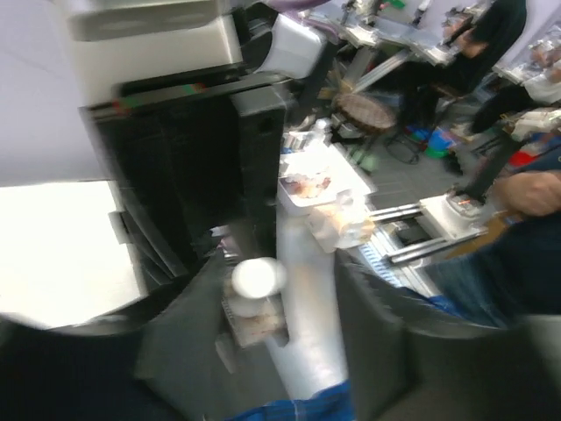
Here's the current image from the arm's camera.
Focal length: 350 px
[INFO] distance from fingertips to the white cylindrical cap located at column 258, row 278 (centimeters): 1.6
